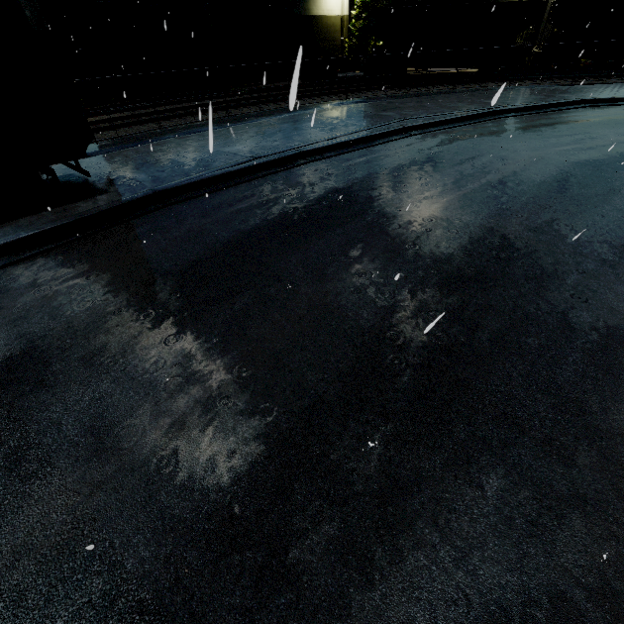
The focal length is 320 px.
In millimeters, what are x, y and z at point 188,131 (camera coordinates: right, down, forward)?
(-5625, -8253, 14447)

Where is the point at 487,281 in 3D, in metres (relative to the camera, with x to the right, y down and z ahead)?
(2.76, -0.48, 4.98)

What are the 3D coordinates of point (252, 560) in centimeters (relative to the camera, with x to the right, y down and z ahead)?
(-46, 189, 242)

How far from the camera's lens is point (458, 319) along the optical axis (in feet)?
14.3

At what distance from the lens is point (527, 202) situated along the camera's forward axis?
23.6 feet

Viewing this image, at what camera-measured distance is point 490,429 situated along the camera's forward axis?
10.3 feet

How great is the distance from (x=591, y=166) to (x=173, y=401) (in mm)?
11846

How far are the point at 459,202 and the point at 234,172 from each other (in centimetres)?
608

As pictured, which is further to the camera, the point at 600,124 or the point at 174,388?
the point at 600,124

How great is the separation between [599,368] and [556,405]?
0.88 meters

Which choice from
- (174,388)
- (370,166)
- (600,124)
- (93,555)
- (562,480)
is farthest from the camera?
(600,124)

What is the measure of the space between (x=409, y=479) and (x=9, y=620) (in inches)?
122

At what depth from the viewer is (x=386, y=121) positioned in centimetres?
1348

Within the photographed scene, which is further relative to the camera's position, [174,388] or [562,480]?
[174,388]

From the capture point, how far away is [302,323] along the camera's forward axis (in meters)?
4.43

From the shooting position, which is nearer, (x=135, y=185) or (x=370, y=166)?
(x=135, y=185)

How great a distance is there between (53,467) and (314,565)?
260 cm

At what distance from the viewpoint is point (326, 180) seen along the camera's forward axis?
8.87 meters

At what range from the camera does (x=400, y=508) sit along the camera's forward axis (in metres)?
2.64

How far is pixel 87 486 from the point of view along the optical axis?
9.43 ft

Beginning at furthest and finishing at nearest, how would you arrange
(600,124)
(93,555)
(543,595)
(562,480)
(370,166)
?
(600,124), (370,166), (562,480), (93,555), (543,595)

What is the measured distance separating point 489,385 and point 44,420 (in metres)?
4.88

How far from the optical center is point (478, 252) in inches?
223
